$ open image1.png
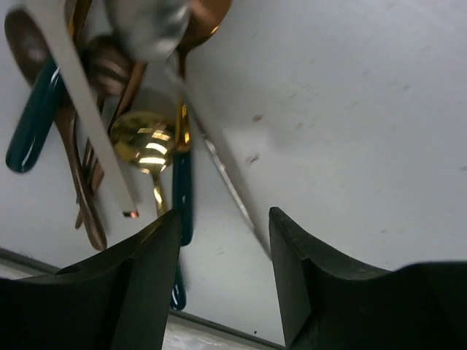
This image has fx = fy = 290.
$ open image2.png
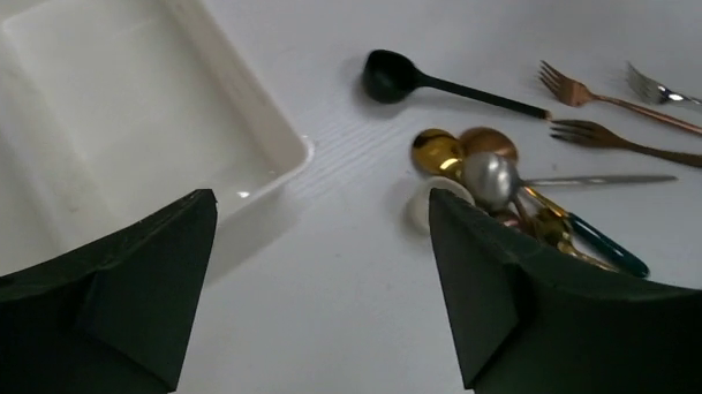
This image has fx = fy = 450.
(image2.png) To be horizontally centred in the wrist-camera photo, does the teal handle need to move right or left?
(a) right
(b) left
b
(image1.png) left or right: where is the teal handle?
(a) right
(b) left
b
